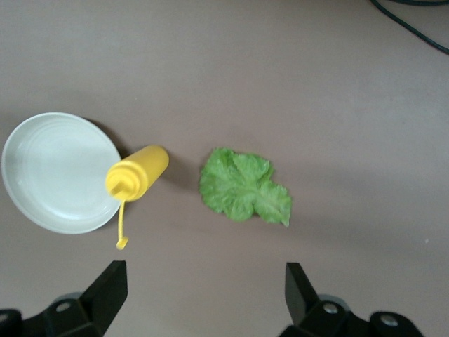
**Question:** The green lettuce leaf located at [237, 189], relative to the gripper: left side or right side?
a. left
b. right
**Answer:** b.

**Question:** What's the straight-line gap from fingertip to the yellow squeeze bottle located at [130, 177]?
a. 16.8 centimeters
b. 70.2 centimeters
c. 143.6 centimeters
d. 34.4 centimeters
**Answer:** a.

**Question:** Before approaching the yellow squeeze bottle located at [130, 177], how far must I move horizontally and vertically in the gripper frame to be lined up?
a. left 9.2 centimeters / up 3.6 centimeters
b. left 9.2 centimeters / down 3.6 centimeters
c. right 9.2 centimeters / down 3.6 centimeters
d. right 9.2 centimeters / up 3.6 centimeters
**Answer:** a.

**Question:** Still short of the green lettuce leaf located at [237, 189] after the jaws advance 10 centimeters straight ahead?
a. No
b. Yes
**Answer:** b.

